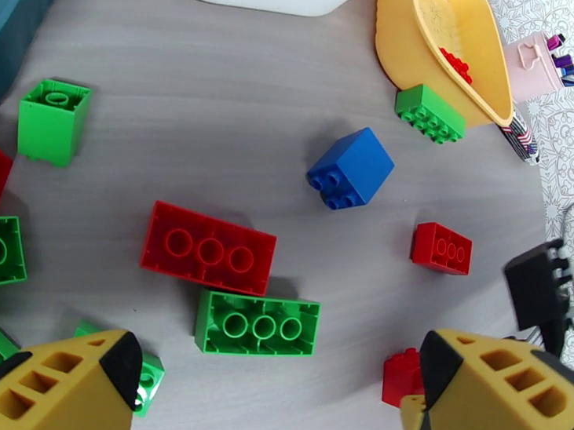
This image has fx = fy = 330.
If the true camera distance of the blue brick at (352, 170) were mistakenly recorded as the distance of the green lego at (53, 111), would the recorded value for the green lego at (53, 111) be too high or too low? Format: JSON
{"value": "too high"}

If things can only be pushed leftward in the camera's view, which of the green lego at (53, 111) or the small green brick at (420, 106) should be pushed to widen the gap between them? Format: JSON
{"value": "the green lego"}

If you nudge a selection box from the small green brick at (420, 106) to the green lego at (53, 111) on this image using arrow keys, do you press left or right? Format: JSON
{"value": "left"}

